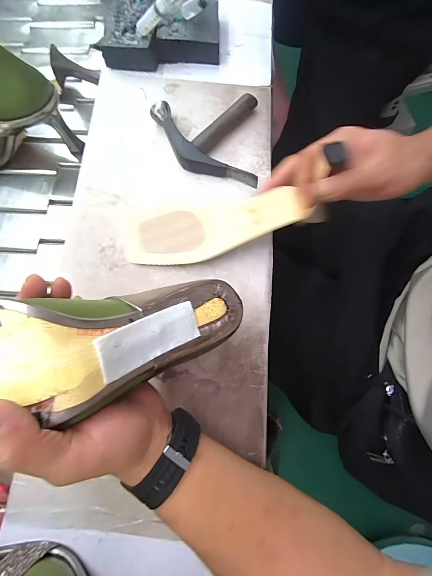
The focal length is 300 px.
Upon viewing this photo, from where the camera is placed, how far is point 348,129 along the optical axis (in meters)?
0.276

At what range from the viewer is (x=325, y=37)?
58.5 centimetres

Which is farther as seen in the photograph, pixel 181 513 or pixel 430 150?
pixel 430 150

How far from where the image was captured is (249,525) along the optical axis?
218 millimetres

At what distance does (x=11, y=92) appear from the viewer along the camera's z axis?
36.2 centimetres

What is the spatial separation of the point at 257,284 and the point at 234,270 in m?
0.032

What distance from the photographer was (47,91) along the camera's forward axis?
379 millimetres

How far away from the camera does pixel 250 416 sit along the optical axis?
301 mm

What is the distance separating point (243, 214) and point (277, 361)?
302 millimetres

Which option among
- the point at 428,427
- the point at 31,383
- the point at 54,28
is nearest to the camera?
the point at 31,383

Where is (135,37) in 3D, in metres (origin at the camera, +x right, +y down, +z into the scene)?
(-0.112, -0.355, 0.417)

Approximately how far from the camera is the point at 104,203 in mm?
378

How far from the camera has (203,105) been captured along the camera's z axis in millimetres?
409

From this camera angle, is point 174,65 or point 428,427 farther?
point 174,65

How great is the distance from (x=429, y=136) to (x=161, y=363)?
32.3 cm

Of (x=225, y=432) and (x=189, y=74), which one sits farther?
(x=189, y=74)

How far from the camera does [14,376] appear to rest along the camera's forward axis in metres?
0.172

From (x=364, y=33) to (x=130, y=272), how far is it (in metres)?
0.659

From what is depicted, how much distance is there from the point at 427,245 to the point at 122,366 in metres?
0.480

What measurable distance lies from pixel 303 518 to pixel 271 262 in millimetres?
238

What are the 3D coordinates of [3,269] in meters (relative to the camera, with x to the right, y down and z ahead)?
(-0.296, -0.027, 0.430)

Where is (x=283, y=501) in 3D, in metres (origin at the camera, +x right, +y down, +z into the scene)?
(0.054, 0.168, 0.237)

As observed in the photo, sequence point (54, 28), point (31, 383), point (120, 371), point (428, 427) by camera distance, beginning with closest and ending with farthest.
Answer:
point (31, 383), point (120, 371), point (428, 427), point (54, 28)
